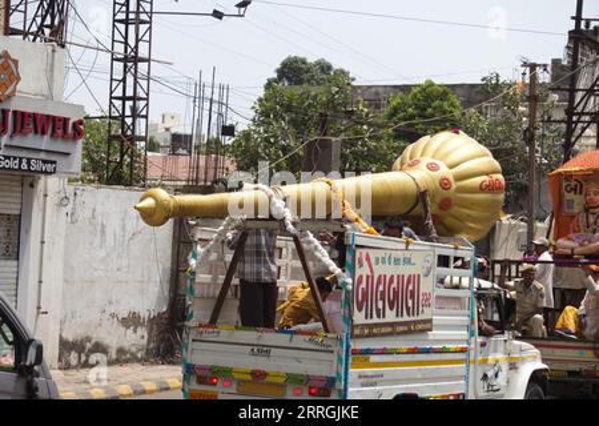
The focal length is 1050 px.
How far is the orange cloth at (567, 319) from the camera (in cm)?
1332.8
